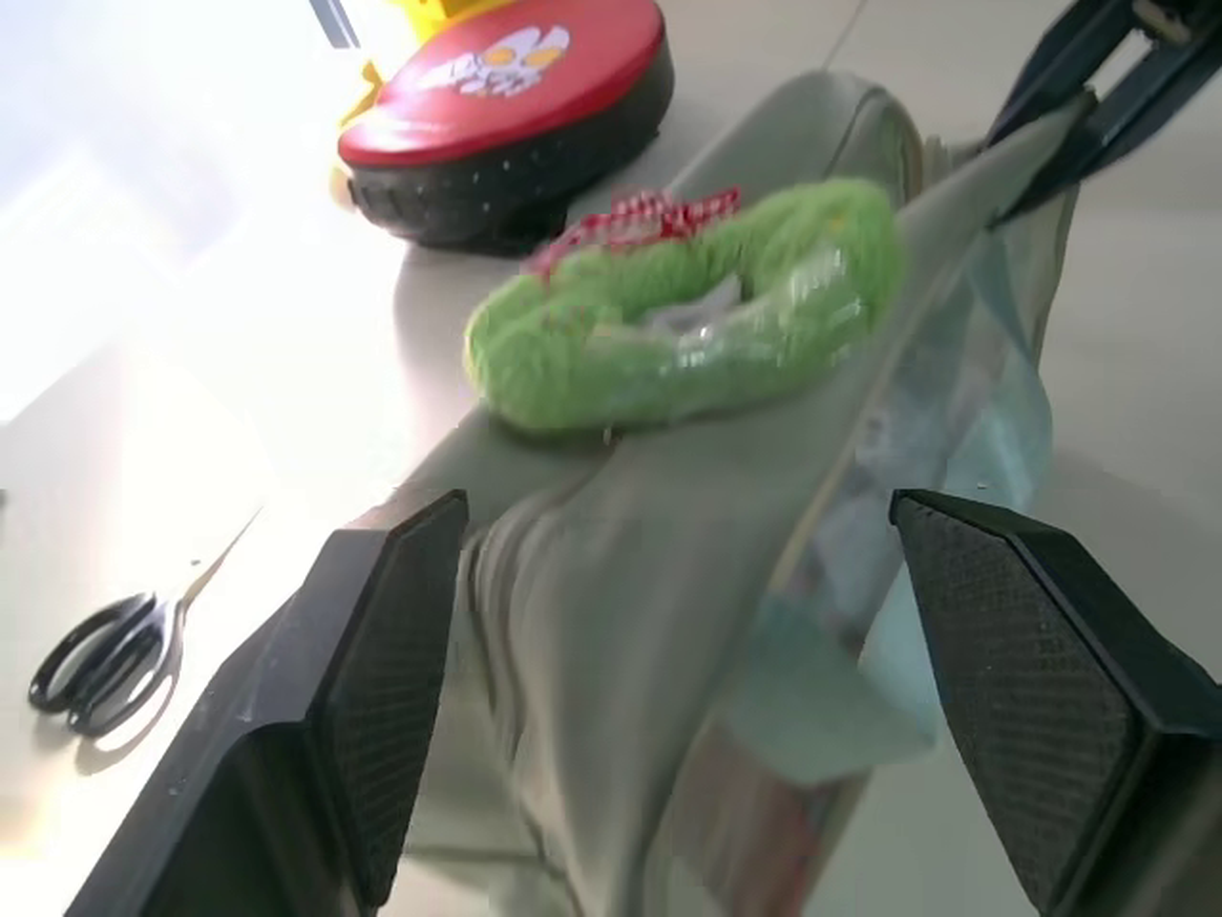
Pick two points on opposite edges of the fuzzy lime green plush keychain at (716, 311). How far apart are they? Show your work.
Real size: about 10.1 cm
Edges: (475, 383), (900, 258)
Size in pixels = sqrt((900 - 475)^2 + (383 - 258)^2) = 443 px
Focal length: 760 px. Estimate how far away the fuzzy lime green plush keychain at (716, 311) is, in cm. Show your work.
Depth = focal length * real size / size in pixels = 760 * 10.1 / 443 = 17.3 cm
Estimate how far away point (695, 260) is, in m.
0.188
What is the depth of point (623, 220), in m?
0.201
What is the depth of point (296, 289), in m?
0.496
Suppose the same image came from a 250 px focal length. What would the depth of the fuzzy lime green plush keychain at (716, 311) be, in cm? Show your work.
Depth = focal length * real size / size in pixels = 250 * 10.1 / 443 = 5.7 cm
